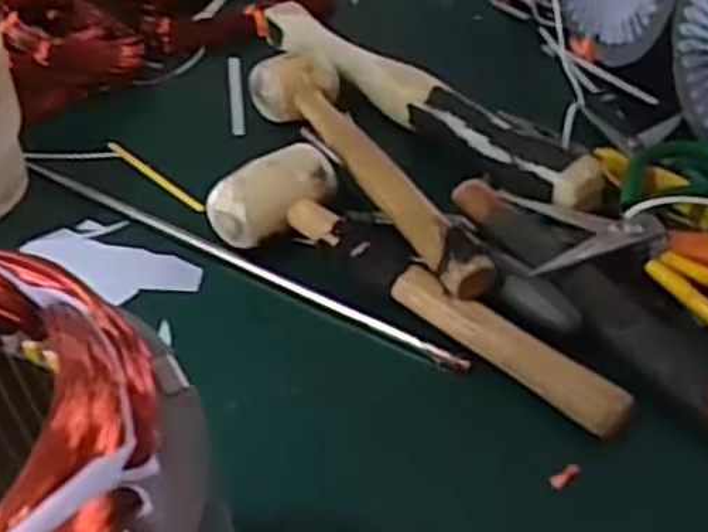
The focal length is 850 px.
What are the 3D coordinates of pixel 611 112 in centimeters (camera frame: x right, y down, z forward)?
(18.5, -11.1, 61.5)

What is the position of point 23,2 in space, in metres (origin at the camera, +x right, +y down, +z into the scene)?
(-0.277, -0.221, 0.702)

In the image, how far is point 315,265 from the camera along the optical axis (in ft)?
1.57

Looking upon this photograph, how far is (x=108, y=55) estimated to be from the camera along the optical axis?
2.205ft

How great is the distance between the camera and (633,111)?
62.3 centimetres

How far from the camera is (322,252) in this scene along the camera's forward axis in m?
0.48

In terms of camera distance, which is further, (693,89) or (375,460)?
(693,89)

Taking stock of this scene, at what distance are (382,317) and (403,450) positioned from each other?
7.4 centimetres

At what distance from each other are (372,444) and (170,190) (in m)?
0.24

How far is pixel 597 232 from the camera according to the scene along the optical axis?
46.4 centimetres

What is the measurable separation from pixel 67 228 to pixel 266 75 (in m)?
0.17

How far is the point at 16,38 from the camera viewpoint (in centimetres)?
64.8

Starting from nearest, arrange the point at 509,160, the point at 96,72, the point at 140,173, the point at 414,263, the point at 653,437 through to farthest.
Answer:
1. the point at 653,437
2. the point at 414,263
3. the point at 509,160
4. the point at 140,173
5. the point at 96,72

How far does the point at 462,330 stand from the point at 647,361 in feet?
0.29

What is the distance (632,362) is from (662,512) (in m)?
0.07

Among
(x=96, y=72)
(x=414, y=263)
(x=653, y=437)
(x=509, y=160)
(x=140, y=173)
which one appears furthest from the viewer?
(x=96, y=72)

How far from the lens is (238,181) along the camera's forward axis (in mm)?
488

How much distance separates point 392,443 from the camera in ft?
1.35

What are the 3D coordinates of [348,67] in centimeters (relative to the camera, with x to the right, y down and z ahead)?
(-0.4, -14.3, 61.1)

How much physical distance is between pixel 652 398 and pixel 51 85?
1.602 ft

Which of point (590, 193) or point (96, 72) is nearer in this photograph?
point (590, 193)

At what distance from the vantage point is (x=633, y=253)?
0.46m
